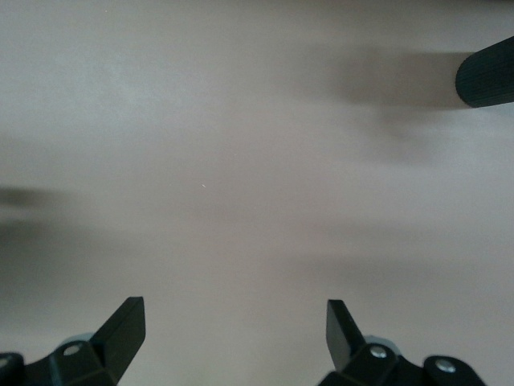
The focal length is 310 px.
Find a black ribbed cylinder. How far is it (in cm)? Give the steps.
Location: (484, 80)
Opposite edges: (484, 49), (484, 105)
Span in the image = 105 - 49 = 56 px
Physical span ≈ 8.5 cm
Depth = focal length × physical span / span in the image = 310 × 8.5 / 56 = 47.1 cm
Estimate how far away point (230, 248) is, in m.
0.582
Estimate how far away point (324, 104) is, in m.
0.541
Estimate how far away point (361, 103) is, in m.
0.542
